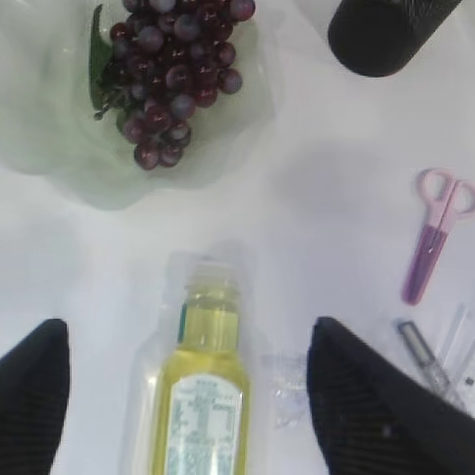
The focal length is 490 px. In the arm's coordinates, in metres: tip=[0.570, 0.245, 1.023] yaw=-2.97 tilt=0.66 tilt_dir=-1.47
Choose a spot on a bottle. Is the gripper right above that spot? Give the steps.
Bottle: at (201, 420)
Going straight down, the gripper lands at: (165, 369)
Offset right in the picture: about 0.022 m
Offset up in the picture: about -0.029 m
Picture right, in the arm's axes = (cos(yaw), sin(yaw)) = (cos(-2.97), sin(-2.97)) = (-0.985, -0.171)
Picture up, in the arm's axes = (-sin(yaw), cos(yaw)) = (0.171, -0.985)
Move = offset right * picture right + offset up * picture up = 0.022 * (-0.985, -0.171) + (-0.029) * (0.171, -0.985) = (-0.027, 0.025) m
New position = tip + move = (0.570, 0.245) + (-0.027, 0.025) = (0.543, 0.270) m
Distance to move = sqrt((-0.027)^2 + 0.025^2) = 0.037 m
Lined up (within 0.02 m)? 0.037 >= 0.02, so no
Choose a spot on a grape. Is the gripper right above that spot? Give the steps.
Grape: at (185, 27)
Going straight down, the gripper lands at: (165, 369)
Offset right in the picture: about 0.008 m
Offset up in the picture: about 0.228 m
Picture right, in the arm's axes = (cos(yaw), sin(yaw)) = (cos(-2.97), sin(-2.97)) = (-0.985, -0.171)
Picture up, in the arm's axes = (-sin(yaw), cos(yaw)) = (0.171, -0.985)
Move = offset right * picture right + offset up * picture up = 0.008 * (-0.985, -0.171) + 0.228 * (0.171, -0.985) = (0.031, -0.226) m
New position = tip + move = (0.570, 0.245) + (0.031, -0.226) = (0.601, 0.019) m
Distance to move = sqrt(0.031^2 + (-0.226)^2) = 0.228 m
Lined up (within 0.02 m)? 0.228 >= 0.02, so no
